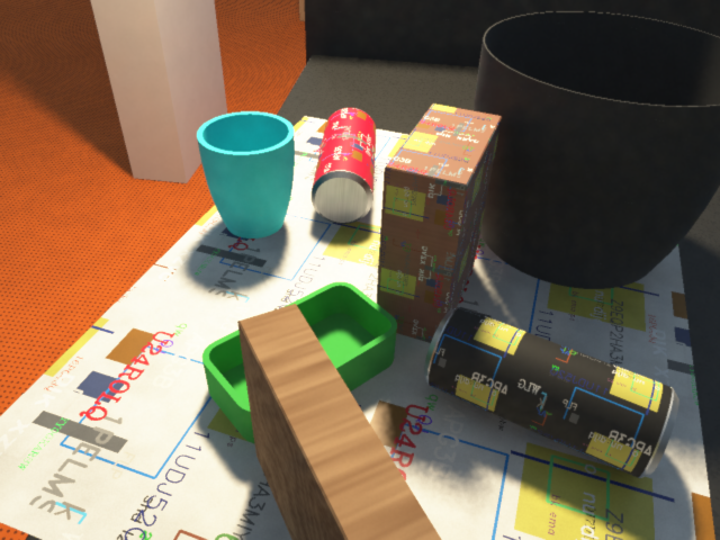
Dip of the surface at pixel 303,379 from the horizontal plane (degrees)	0
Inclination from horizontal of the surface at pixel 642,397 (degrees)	10
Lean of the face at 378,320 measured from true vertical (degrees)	1
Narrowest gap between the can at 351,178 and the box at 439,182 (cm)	5.1
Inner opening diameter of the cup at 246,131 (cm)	6.7
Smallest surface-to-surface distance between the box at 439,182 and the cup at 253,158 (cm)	10.5
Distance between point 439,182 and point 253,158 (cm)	16.7
